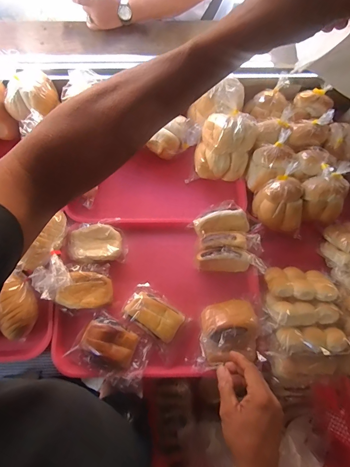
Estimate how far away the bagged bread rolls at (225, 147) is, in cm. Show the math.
Edge pixels: (225, 113), (226, 181)
Real size ~ 14.9 cm
Size in the image = sqrt((226 - 225)**2 + (181 - 113)**2) = 68 px
Focal length ~ 300 px
Depth = focal length * real size / size in the image = 300 * 14.9 / 68 = 65.7 cm
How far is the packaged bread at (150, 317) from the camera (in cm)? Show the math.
Edge pixels: (130, 296), (179, 329)
Real size ~ 11.8 cm
Size in the image = sqrt((179 - 130)**2 + (329 - 296)**2) = 59 px
Depth = focal length * real size / size in the image = 300 * 11.8 / 59 = 60.0 cm
